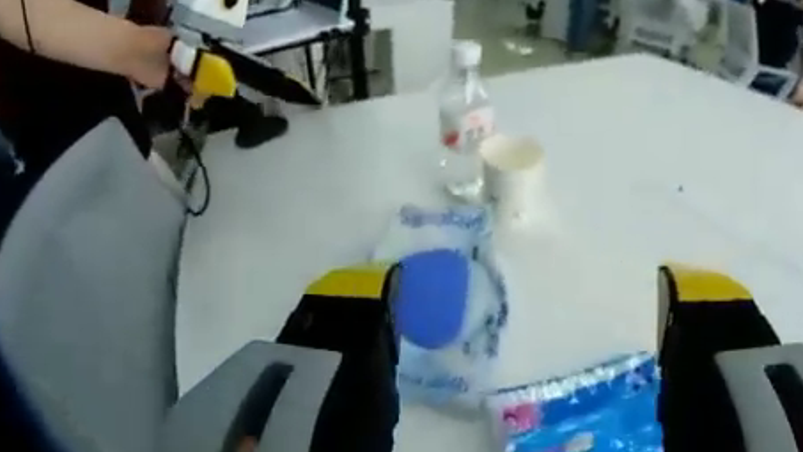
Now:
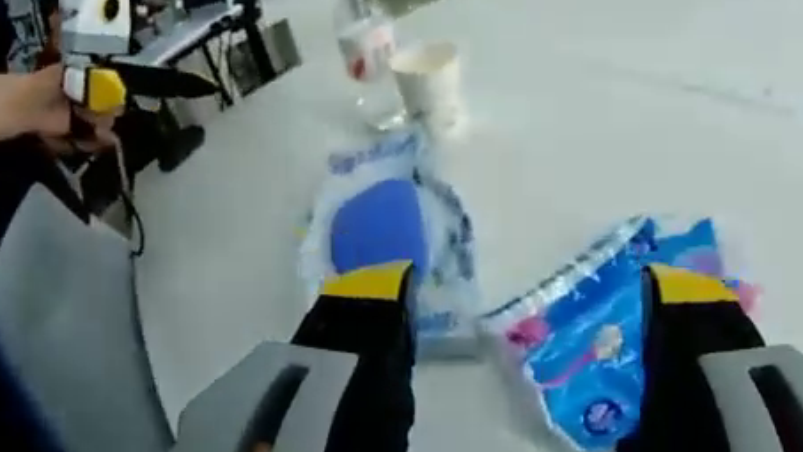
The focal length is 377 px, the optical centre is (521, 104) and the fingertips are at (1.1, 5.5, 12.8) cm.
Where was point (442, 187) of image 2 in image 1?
[494, 272]
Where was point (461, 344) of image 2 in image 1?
[466, 408]
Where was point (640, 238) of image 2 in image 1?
[641, 370]
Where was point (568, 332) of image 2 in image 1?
[553, 428]
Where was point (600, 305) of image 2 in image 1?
[589, 414]
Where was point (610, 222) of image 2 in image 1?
[626, 349]
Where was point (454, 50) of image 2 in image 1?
[540, 152]
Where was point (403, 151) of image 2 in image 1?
[470, 227]
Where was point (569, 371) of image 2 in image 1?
out of view
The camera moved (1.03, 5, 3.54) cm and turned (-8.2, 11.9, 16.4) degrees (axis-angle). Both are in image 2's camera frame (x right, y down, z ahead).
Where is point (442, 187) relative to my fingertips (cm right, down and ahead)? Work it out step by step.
In image 1: (494, 272)
Lens distortion: too large to triangulate
Depth by eye ≈ 28.7 cm
Right of the camera ≈ -6.2 cm
Down from the camera ≈ 6.5 cm
From the fingertips = (right, down, depth) − fingertips = (-6.2, 6.5, 28.7) − (1.1, 5.5, 12.8) = (-7.3, 1.0, 15.9) cm
If I closed now, would that point be between the fingertips? no
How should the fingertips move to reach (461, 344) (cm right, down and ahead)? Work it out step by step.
In image 1: (466, 408)
Lens distortion: too large to triangulate
Depth by eye ≈ 17.0 cm
Right of the camera ≈ -3.2 cm
Down from the camera ≈ 12.9 cm
From the fingertips = (right, down, depth) − fingertips = (-3.2, 12.9, 17.0) − (1.1, 5.5, 12.8) = (-4.3, 7.4, 4.2) cm
If I closed now, would that point be between the fingertips? no
